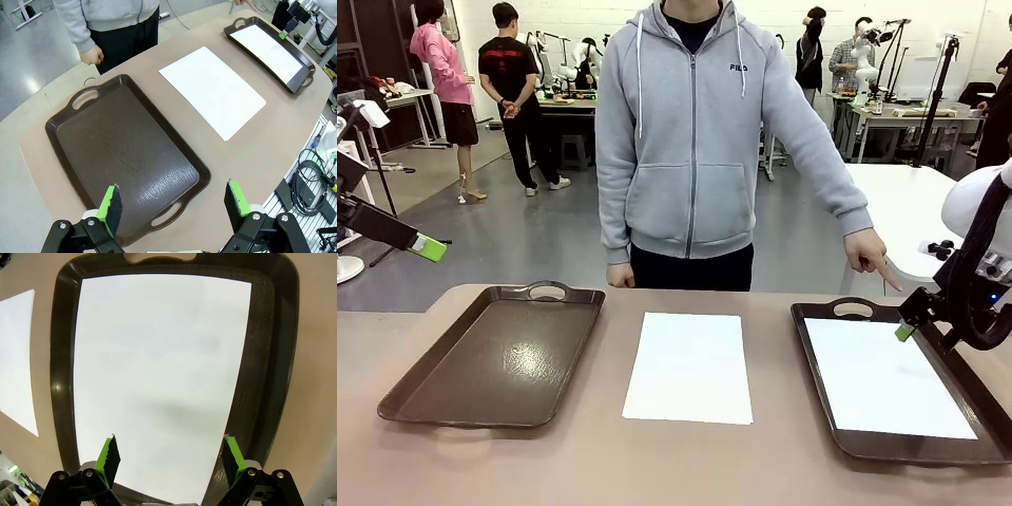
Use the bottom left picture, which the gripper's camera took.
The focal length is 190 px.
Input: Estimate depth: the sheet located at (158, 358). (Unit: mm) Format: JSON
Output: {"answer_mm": 203}
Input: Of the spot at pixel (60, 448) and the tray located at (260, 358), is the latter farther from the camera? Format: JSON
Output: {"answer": false}
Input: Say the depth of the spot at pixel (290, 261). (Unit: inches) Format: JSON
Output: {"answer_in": 4.7}
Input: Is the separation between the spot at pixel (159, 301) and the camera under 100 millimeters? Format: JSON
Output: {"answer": false}
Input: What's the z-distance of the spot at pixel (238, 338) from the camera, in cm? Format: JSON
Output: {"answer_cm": 17.4}
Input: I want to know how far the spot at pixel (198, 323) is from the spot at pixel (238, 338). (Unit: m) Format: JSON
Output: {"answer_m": 0.043}
